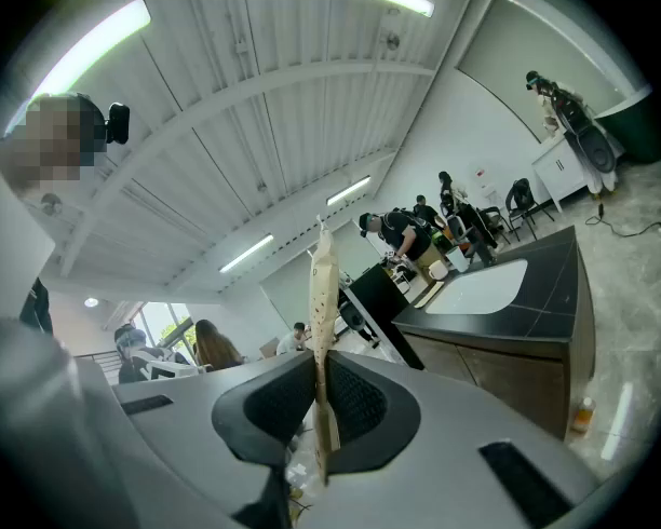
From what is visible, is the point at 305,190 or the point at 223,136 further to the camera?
the point at 305,190

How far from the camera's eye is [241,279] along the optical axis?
14.369 feet

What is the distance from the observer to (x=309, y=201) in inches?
135.31

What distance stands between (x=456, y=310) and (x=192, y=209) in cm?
266.6

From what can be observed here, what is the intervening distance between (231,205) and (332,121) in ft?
6.146

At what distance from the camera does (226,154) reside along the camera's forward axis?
1411 mm

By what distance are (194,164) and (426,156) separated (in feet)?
12.967

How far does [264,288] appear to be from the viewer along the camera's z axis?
14.831ft

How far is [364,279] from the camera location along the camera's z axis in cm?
138.1

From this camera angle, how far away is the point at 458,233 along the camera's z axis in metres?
2.292

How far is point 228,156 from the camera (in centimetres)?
144.3

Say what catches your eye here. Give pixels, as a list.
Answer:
- flat beige toiletry packet [324, 307]

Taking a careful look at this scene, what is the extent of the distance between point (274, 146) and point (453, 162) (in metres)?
3.128

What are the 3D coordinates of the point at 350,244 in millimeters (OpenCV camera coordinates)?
(601, -603, 4867)

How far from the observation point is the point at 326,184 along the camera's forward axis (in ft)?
9.491

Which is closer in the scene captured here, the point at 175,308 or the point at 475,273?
the point at 475,273

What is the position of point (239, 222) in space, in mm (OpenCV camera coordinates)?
(-1553, -720, 2525)

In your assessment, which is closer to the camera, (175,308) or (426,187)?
(426,187)
